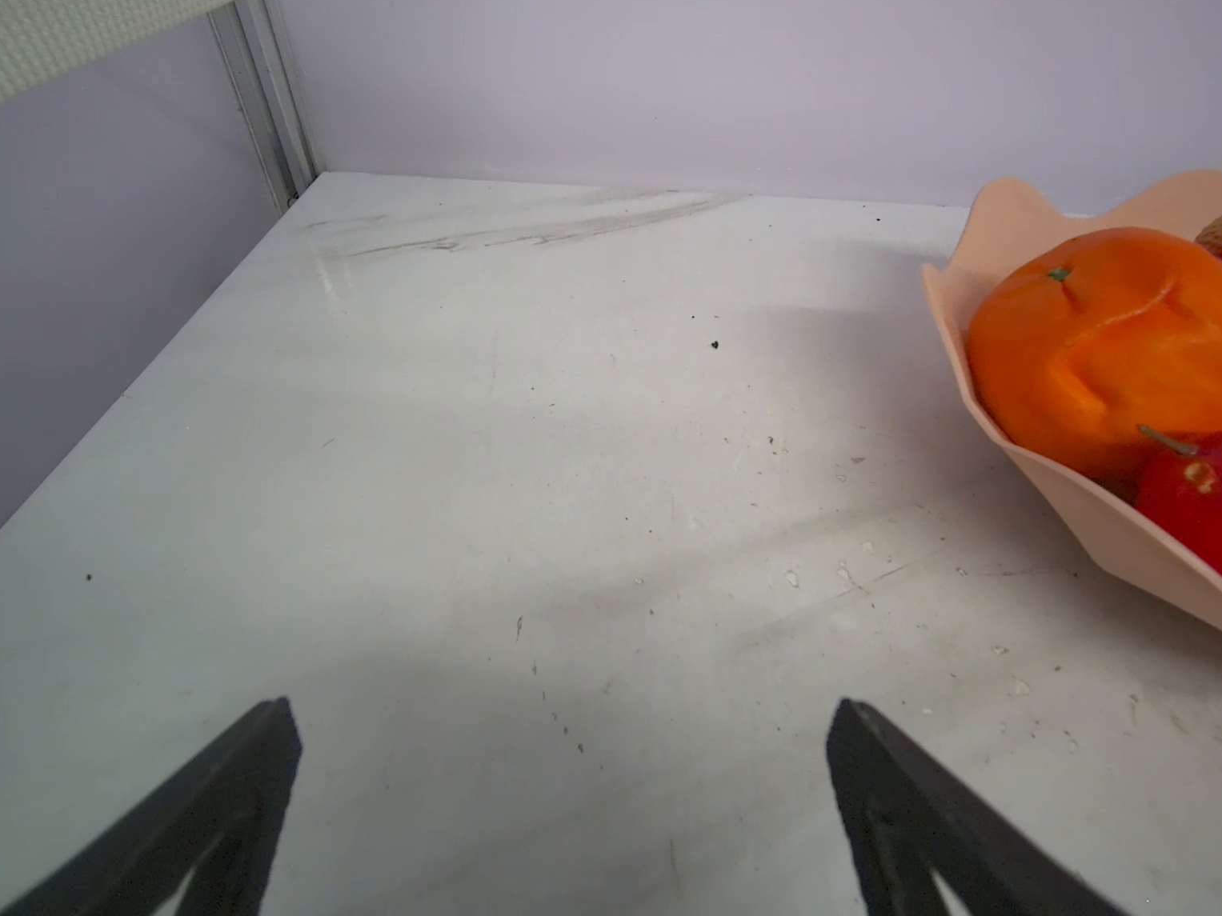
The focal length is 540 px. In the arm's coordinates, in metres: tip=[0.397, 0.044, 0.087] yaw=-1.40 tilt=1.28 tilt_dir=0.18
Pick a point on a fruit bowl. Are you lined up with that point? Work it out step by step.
Fruit bowl: pixel (1015, 224)
Spot straight below the gripper: (568, 839)
Error right in the image ~ 0.199 m
Error up in the image ~ 0.195 m
Image right, in the arm's axes = (cos(yaw), sin(yaw)) = (cos(-1.40), sin(-1.40)) = (0.170, -0.985)
Image up, in the arm's axes = (-sin(yaw), cos(yaw)) = (0.985, 0.170)
Move = error right * image right + error up * image up = 0.199 * (0.170, -0.985) + 0.195 * (0.985, 0.170) = (0.226, -0.163) m
Target = tip + move = (0.397, 0.044) + (0.226, -0.163) = (0.623, -0.119) m
Length of the move = sqrt(0.226**2 + (-0.163)**2) = 0.279 m
Lined up (within 0.02 m)? 0.279 >= 0.02, so no
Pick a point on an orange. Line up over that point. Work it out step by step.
Orange: pixel (1122, 334)
Spot straight below the gripper: (568, 839)
Error right in the image ~ 0.162 m
Error up in the image ~ 0.096 m
Image right, in the arm's axes = (cos(yaw), sin(yaw)) = (cos(-1.40), sin(-1.40)) = (0.170, -0.985)
Image up, in the arm's axes = (-sin(yaw), cos(yaw)) = (0.985, 0.170)
Move = error right * image right + error up * image up = 0.162 * (0.170, -0.985) + 0.096 * (0.985, 0.170) = (0.122, -0.143) m
Target = tip + move = (0.397, 0.044) + (0.122, -0.143) = (0.519, -0.099) m
Length of the move = sqrt(0.122**2 + (-0.143)**2) = 0.188 m
Lined up before moving (within 0.02 m)? 0.188 >= 0.02, so no
